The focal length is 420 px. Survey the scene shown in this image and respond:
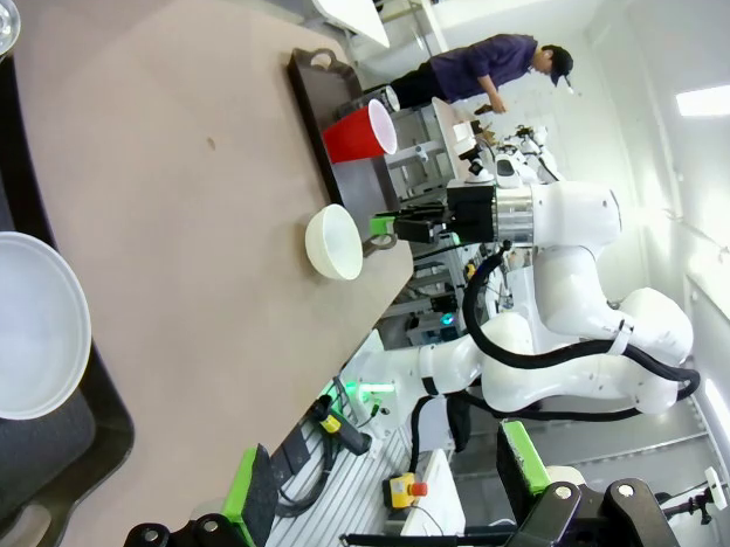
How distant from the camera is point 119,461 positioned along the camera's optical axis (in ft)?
0.862

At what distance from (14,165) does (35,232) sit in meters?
0.057

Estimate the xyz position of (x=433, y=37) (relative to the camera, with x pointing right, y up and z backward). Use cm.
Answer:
(52.9, 180.2, -287.9)

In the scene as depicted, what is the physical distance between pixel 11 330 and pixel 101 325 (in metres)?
0.099

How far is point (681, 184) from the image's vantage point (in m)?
2.903

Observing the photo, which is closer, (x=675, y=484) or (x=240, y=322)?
(x=240, y=322)

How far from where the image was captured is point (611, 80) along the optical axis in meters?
3.432

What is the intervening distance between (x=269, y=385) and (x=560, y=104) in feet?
13.243

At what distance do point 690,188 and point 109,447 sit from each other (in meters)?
3.975

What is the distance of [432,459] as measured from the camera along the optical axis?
141.6 centimetres

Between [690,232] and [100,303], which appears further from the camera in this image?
[690,232]

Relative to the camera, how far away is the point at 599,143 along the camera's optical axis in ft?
11.849

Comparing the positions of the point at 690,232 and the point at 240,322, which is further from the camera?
the point at 690,232

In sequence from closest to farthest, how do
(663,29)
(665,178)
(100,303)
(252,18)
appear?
1. (100,303)
2. (252,18)
3. (663,29)
4. (665,178)

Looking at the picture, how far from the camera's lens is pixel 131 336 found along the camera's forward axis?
1.148 feet

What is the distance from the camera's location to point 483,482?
3483 mm

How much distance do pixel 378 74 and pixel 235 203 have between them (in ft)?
9.661

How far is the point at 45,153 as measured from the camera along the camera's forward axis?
0.275 metres

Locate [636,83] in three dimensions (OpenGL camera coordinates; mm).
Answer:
(2488, 1747, -3046)

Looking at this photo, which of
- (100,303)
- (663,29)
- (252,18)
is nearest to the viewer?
(100,303)

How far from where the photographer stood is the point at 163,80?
434 millimetres

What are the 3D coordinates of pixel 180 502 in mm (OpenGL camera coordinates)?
(-185, -229, -356)

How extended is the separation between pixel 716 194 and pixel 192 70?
11.669ft
